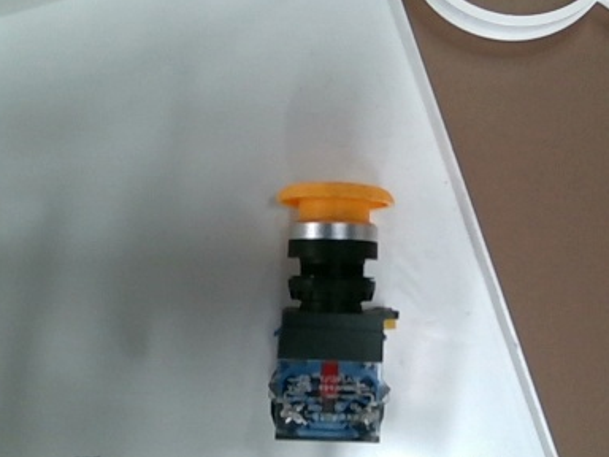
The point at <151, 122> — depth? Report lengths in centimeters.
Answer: About 22.8 cm
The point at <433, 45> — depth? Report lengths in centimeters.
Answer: About 45.2 cm
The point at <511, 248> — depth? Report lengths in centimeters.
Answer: About 42.8 cm
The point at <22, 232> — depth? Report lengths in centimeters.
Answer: About 22.3 cm
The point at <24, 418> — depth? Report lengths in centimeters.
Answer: About 21.3 cm
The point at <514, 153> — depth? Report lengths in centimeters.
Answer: About 43.8 cm
